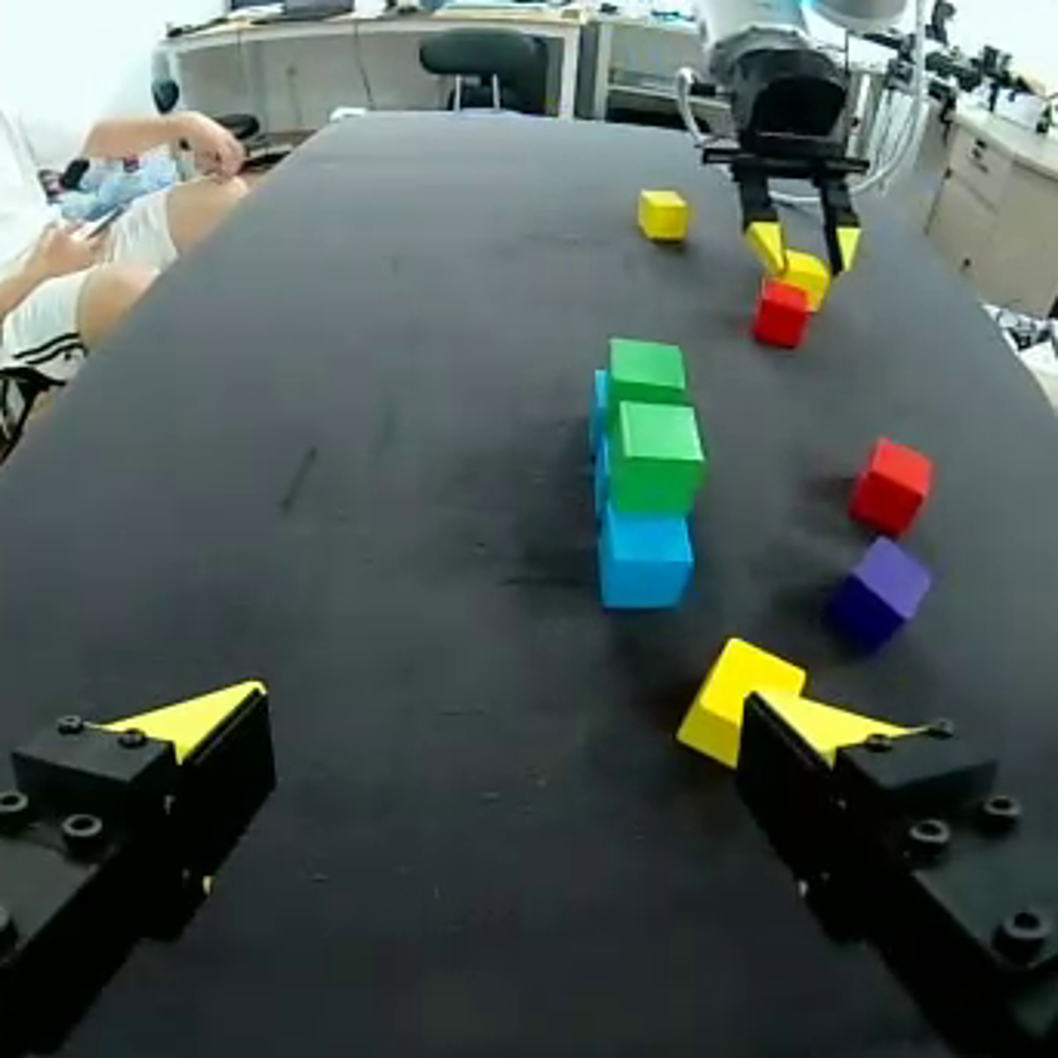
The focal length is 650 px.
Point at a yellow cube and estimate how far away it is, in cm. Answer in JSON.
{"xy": [661, 211], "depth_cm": 46.9}
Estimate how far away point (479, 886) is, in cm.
17.1
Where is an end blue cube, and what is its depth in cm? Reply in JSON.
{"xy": [640, 550], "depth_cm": 23.1}
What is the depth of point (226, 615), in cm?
23.8
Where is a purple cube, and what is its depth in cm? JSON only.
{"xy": [886, 584], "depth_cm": 22.0}
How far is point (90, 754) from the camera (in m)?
0.063
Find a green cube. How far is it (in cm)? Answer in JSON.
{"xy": [652, 442], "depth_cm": 23.0}
